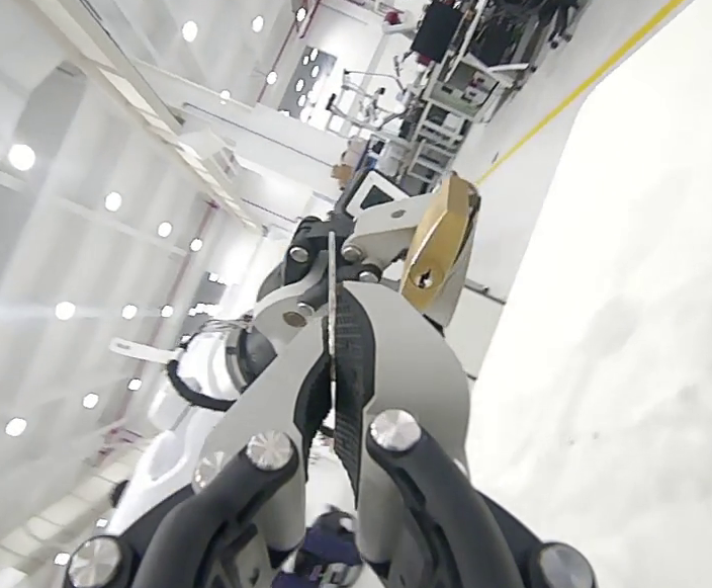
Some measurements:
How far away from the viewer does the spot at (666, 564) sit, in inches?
Maybe 8.2 inches.
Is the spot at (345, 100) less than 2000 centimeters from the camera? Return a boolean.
true
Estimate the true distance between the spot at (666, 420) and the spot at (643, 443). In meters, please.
About 0.018 meters, straight-line.
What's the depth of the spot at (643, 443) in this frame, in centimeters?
Approximately 25.5 centimeters.
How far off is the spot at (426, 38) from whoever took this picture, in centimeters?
Close to 512.8 centimeters.
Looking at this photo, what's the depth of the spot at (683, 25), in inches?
The depth is 15.5 inches.
